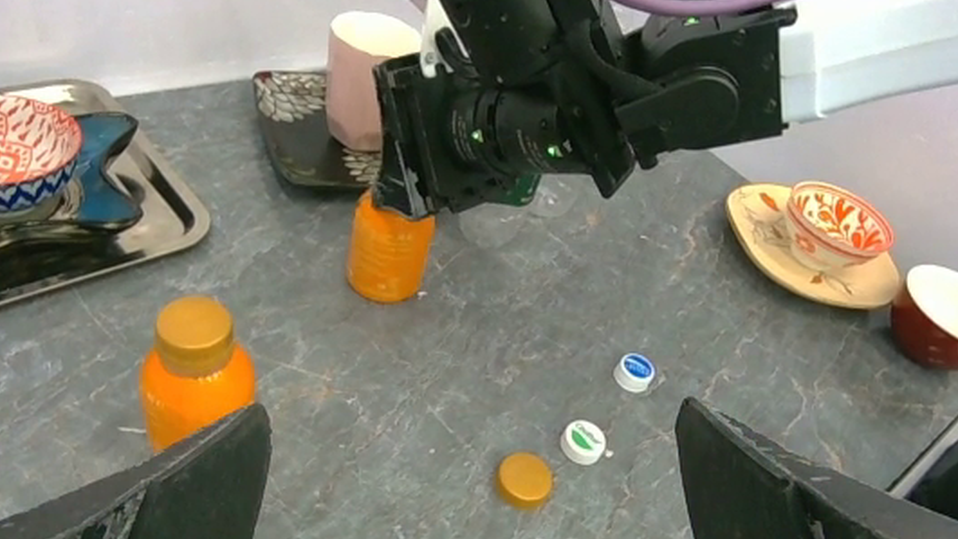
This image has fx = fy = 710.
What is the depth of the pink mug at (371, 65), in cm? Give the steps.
True size ≈ 12.6 cm
Opposite edges: (363, 149), (377, 13)
Size in pixels = sqrt((377 - 363)^2 + (149 - 13)^2) = 137 px
Distance from the camera = focal length * true size / size in pixels = 710 * 12.6 / 137 = 65.3 cm
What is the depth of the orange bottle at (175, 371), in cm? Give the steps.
True size ≈ 6.0 cm
Opposite edges: (141, 388), (237, 341)
Size in pixels = sqrt((237 - 141)^2 + (388 - 341)^2) = 107 px
Distance from the camera = focal length * true size / size in pixels = 710 * 6.0 / 107 = 39.8 cm
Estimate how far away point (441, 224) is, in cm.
67.2
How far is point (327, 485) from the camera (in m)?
0.46
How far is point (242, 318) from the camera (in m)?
0.54
